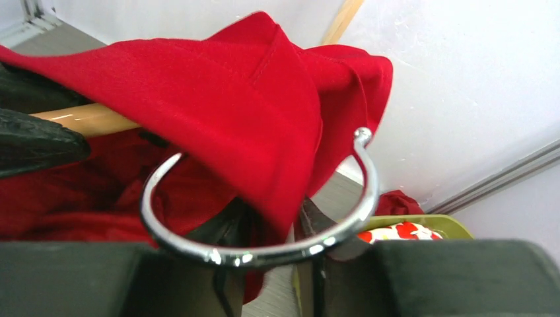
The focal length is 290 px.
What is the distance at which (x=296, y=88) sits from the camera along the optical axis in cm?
10.7

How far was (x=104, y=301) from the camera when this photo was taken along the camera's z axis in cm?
3.0

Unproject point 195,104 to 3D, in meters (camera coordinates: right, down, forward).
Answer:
(-0.025, -0.018, 0.087)

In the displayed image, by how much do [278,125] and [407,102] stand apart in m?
0.604

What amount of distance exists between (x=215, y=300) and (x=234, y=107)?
57mm

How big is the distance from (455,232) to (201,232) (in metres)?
0.665

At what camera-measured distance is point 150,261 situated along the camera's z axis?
1.50 inches

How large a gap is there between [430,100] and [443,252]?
2.164ft

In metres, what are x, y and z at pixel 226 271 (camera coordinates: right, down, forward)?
(-0.013, 0.028, 0.072)

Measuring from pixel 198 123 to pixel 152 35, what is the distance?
0.717 meters

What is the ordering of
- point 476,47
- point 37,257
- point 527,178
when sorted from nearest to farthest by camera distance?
point 37,257
point 476,47
point 527,178

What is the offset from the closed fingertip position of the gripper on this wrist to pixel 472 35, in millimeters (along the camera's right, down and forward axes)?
(349, -242, 350)

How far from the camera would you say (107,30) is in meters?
0.706

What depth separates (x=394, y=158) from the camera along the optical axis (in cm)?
73.8

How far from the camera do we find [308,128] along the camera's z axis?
0.352 ft

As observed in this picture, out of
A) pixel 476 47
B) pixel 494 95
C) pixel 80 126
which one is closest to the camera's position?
pixel 80 126

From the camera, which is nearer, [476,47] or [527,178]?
[476,47]

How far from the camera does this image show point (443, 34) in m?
0.509

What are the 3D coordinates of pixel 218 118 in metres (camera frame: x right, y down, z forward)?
(-0.018, -0.014, 0.090)

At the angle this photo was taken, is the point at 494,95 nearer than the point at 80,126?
No

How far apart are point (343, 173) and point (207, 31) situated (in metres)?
0.493

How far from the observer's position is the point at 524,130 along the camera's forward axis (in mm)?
589

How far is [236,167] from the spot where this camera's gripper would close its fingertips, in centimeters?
6.3

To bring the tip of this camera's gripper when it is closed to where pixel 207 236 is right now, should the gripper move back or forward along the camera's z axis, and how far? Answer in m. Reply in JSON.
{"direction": "back", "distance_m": 0.064}

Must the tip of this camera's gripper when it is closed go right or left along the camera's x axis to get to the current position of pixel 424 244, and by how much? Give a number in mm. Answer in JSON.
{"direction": "right", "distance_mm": 21}

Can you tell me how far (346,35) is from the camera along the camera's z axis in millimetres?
558
